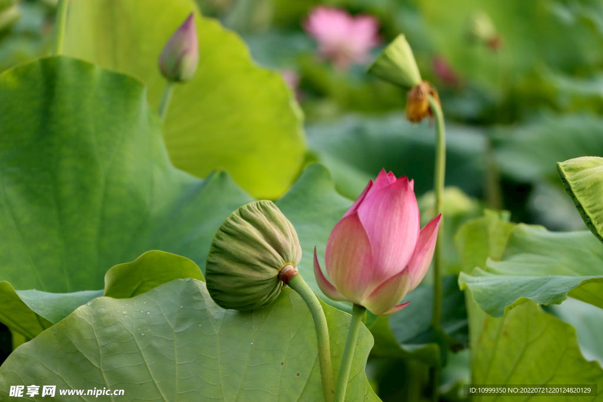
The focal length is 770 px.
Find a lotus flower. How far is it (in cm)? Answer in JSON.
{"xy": [378, 248], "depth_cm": 58.6}
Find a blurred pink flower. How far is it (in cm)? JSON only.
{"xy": [343, 35], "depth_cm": 193.5}
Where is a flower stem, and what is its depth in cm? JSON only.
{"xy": [438, 205], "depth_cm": 81.3}
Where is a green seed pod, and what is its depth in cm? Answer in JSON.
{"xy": [251, 256], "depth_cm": 59.7}
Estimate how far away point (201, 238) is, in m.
0.763
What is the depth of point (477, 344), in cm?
80.5
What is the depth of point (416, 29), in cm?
250.5
